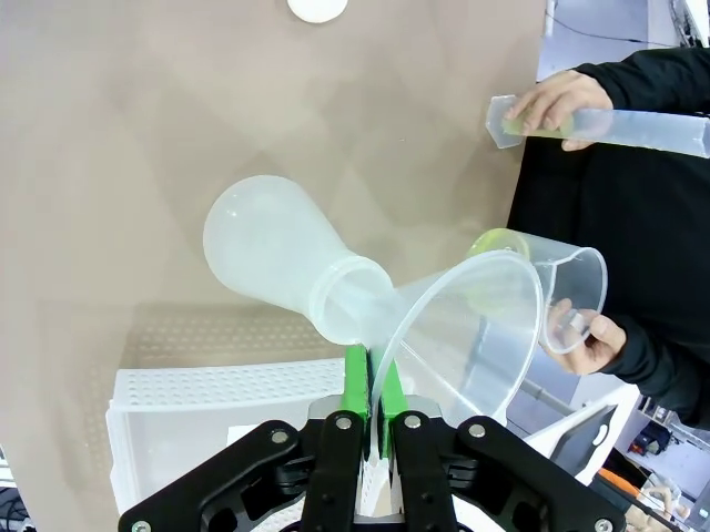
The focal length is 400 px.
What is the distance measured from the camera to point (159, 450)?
0.34 meters

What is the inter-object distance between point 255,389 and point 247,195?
162 millimetres

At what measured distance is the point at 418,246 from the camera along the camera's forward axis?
439 millimetres

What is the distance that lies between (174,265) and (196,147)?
0.10 m

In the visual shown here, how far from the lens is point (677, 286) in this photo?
1.228ft

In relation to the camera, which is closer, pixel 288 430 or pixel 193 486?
pixel 193 486

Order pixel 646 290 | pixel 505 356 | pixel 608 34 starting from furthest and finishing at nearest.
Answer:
pixel 608 34
pixel 646 290
pixel 505 356

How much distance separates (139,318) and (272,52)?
252 mm

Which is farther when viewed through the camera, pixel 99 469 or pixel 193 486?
pixel 99 469

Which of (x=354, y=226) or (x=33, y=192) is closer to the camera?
(x=33, y=192)

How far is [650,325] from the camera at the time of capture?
0.41 metres

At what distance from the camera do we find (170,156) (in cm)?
28.3

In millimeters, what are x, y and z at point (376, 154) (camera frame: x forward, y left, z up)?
(378, -18, 115)

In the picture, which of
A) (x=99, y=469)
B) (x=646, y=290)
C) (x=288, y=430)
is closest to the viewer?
(x=288, y=430)

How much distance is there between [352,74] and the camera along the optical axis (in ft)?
1.11

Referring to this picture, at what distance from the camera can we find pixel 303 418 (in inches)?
16.79

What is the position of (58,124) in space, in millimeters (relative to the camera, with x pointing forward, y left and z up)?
(227, 225, 112)

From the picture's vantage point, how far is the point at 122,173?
26.7cm

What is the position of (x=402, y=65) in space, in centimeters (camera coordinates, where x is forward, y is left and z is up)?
(36.2, -4.4, 20.6)

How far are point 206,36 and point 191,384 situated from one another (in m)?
0.29

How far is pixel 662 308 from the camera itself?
0.39 meters

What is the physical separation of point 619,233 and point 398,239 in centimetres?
28.5

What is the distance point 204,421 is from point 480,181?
1.344ft
